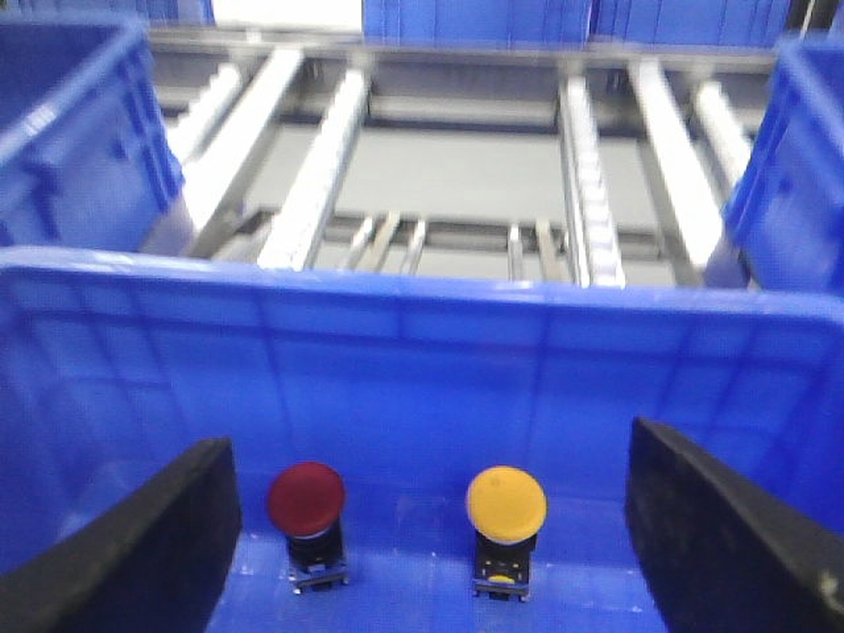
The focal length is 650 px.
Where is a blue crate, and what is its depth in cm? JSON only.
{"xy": [412, 383], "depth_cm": 34.3}
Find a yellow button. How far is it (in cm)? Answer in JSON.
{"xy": [505, 500], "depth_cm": 31.5}
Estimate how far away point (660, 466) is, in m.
0.10
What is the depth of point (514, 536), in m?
0.30
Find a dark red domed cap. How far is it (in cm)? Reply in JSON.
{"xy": [306, 497], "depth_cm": 32.0}
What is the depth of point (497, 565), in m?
0.33
